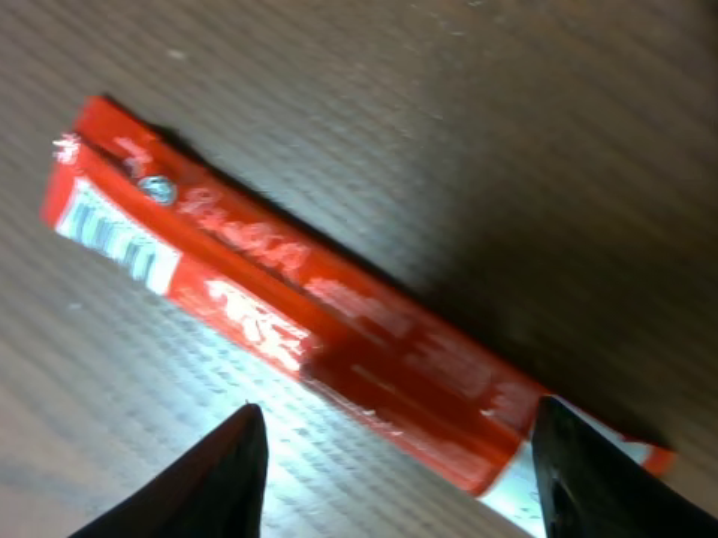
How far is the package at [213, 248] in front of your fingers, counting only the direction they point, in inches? 1.1 inches.
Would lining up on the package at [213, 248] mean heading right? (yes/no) No.
